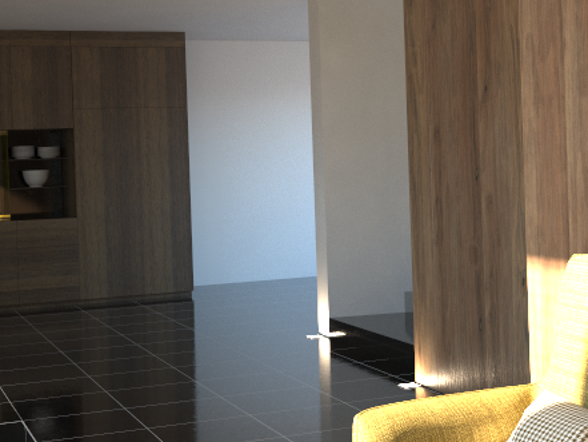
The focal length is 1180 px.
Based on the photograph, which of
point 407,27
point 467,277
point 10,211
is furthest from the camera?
point 10,211

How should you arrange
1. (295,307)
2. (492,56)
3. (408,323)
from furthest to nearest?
(295,307), (408,323), (492,56)

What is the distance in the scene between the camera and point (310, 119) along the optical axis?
44.5ft

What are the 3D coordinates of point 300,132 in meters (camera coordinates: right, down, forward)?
(0.08, -1.01, 13.52)

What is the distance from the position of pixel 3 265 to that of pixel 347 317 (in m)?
4.04

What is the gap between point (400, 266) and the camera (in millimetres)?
9252

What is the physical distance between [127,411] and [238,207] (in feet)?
21.6

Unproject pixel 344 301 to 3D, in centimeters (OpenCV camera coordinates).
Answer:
(40, 62, 917)

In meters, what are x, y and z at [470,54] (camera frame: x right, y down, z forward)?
(0.96, -0.91, 6.36)

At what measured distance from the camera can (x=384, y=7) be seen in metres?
9.12

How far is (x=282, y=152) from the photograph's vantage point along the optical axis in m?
13.5

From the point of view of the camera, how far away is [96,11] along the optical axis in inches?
403

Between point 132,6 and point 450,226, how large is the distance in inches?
170

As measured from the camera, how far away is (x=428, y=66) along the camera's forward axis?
6.84 meters

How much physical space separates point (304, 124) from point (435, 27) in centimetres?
684

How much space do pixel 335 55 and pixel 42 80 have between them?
12.4ft

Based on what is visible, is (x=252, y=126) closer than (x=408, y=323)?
No

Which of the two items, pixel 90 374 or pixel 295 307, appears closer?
pixel 90 374

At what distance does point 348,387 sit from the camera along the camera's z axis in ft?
23.7

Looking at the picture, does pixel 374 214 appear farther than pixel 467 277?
Yes

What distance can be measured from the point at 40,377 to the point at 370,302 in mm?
2562

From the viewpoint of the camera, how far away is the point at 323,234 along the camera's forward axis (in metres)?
9.17

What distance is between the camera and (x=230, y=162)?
43.5ft
